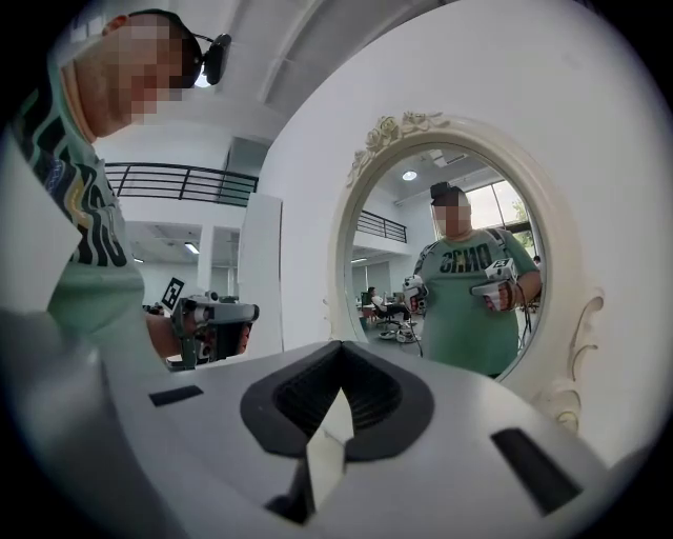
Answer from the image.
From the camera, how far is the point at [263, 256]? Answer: About 1062 mm
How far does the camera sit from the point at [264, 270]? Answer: About 1054 mm
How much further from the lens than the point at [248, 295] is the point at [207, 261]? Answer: About 1422 mm
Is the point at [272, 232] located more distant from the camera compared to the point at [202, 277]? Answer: No
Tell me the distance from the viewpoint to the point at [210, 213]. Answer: About 2530 mm
